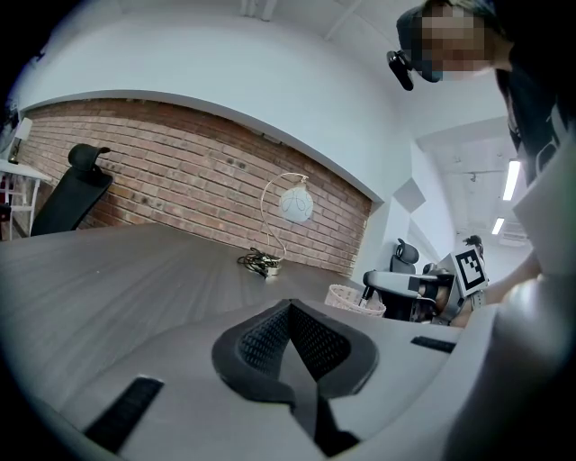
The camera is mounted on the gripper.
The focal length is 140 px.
From the lens, the spot at pixel <274, 201> is about eighty centimetres away.
Of the spot at pixel <241, 112> and the spot at pixel <383, 125>, the shallower in depth is the spot at pixel <241, 112>.
The camera is separated from the spot at pixel <197, 146> by sixty centimetres.
The distance between the lens and the spot at pixel <207, 254> is forty-five centimetres.
The camera sees the spot at pixel <198, 121> at a depth of fifty-eight centimetres.
From the lens, the spot at pixel <291, 190> is about fifty centimetres away.
